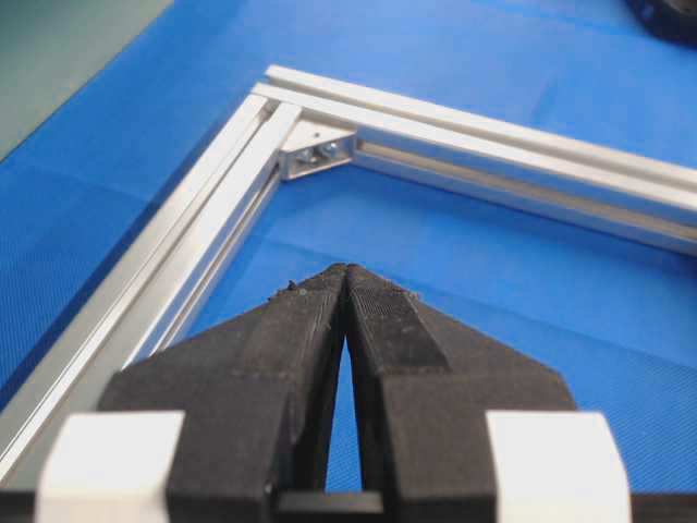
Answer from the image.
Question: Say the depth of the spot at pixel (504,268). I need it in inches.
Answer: 12.3

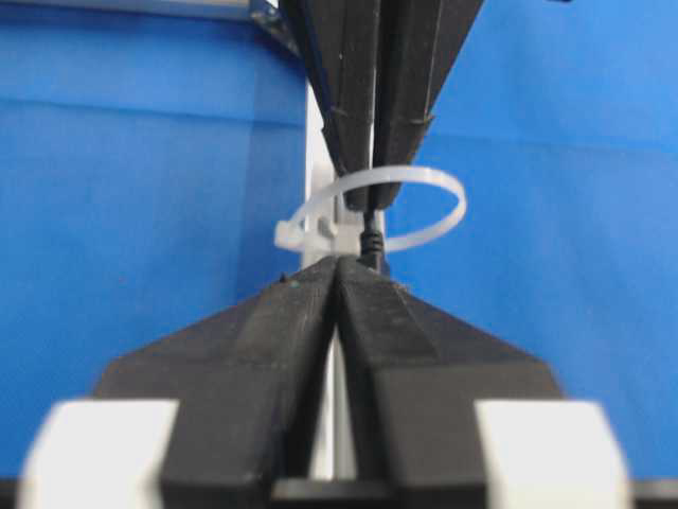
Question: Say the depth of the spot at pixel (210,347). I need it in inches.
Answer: 3.4

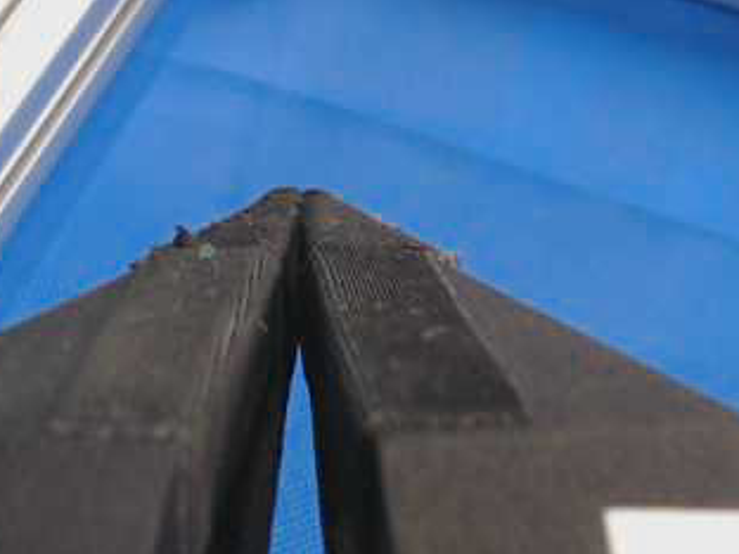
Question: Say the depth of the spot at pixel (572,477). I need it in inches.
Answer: 2.9

